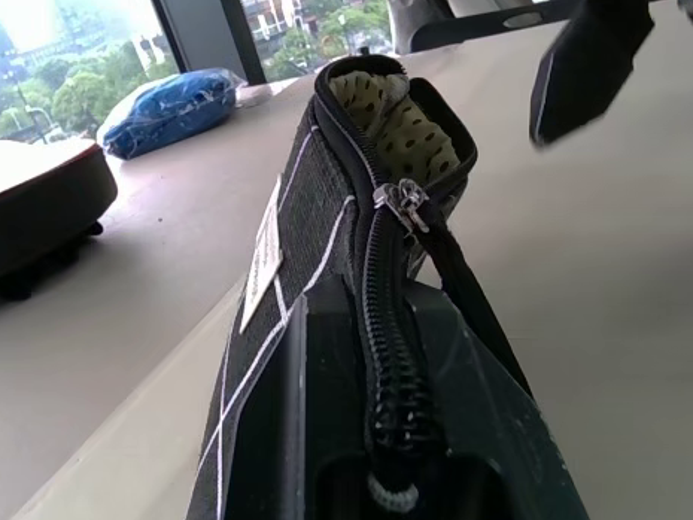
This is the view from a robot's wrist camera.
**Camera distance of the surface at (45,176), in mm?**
358 mm

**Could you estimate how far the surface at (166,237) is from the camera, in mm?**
393 mm

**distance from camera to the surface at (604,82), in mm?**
206 mm

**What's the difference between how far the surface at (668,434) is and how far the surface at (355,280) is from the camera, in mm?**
74 mm

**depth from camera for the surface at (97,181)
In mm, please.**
394 mm

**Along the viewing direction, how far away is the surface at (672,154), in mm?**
287 mm

